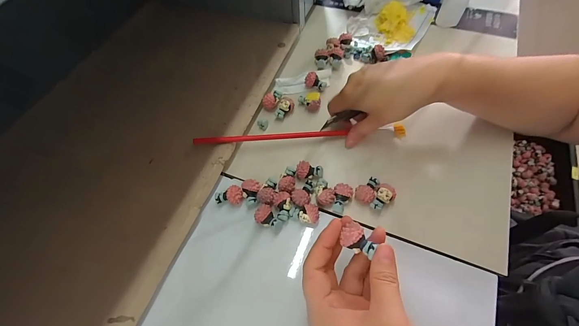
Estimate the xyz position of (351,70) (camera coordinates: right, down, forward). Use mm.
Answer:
(89, -134, 385)

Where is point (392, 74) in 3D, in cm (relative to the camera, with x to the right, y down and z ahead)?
(9.9, -8.6, 25.8)

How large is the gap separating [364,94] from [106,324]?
0.312m

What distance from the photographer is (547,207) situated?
0.751 m

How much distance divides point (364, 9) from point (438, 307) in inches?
16.51

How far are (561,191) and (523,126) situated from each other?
0.752 meters

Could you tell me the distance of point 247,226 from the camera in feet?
0.915

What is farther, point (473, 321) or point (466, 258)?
point (466, 258)

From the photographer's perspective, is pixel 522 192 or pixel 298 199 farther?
pixel 522 192

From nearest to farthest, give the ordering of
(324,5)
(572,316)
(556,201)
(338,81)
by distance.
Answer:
(572,316)
(338,81)
(324,5)
(556,201)

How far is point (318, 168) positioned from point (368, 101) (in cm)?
8.6

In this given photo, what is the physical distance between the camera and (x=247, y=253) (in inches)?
10.58

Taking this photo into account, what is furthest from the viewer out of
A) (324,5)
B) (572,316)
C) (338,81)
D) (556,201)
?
(556,201)

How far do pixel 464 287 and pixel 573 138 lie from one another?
0.215 metres

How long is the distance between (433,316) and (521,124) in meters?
0.221

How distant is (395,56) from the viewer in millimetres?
373

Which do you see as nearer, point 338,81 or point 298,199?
point 298,199

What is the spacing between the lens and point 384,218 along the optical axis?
27.4cm

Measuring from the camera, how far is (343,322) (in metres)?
0.165

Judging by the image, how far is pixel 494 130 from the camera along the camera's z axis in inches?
12.18

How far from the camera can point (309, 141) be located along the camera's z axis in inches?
12.85

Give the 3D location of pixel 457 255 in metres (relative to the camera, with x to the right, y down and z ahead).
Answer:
(0.158, 0.087, 0.251)

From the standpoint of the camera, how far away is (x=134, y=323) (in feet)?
0.762
